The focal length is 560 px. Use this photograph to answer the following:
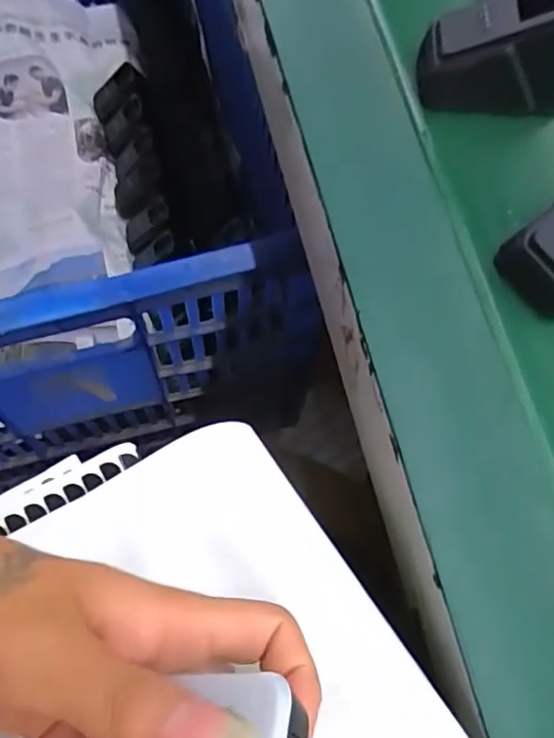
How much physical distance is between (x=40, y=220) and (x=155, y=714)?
0.61 m

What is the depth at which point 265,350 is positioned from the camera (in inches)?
22.98

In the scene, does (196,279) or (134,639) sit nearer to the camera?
(134,639)

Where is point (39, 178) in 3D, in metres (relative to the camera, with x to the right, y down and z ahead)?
(-0.266, -0.204, 0.653)

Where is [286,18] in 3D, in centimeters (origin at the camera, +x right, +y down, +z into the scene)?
(0.4, -20.2, 37.0)

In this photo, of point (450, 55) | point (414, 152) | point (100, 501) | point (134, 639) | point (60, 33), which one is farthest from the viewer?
point (60, 33)

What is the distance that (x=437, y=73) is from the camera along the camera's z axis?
285 mm

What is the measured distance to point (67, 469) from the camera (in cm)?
24.0

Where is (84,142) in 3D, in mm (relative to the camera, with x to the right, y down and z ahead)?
(-224, -251, 684)

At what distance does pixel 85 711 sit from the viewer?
13.0 cm

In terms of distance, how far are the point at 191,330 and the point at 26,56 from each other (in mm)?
472

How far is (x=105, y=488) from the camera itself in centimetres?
23.4

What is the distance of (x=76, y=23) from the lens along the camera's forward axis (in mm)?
742

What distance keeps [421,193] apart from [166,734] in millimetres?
298

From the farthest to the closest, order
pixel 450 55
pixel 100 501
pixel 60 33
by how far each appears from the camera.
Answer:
1. pixel 60 33
2. pixel 450 55
3. pixel 100 501

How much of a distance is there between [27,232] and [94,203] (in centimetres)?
8.0

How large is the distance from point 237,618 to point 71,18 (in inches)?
31.35

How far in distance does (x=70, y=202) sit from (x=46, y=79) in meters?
0.16

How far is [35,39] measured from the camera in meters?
0.71

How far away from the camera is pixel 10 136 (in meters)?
0.67

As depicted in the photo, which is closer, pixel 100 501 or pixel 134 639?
pixel 134 639

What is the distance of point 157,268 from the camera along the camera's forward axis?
349 mm
